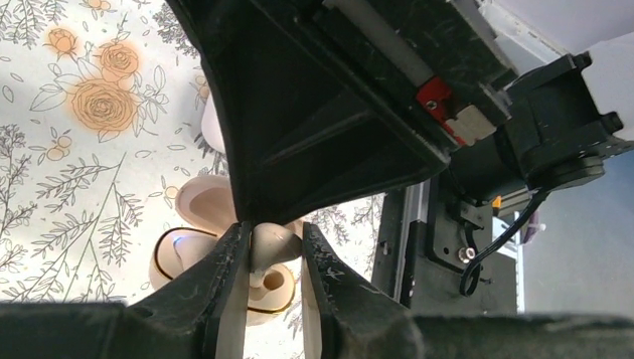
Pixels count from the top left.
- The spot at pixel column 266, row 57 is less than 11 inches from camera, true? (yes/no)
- yes
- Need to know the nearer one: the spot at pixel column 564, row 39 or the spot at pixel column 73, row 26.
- the spot at pixel column 73, row 26
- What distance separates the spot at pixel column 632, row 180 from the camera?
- ~24.4 inches
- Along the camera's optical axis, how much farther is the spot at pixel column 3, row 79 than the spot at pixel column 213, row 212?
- ~4.0 inches
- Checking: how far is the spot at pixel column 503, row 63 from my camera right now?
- ~3.3 inches
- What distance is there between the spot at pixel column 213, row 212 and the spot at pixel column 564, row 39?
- ~26.6 inches
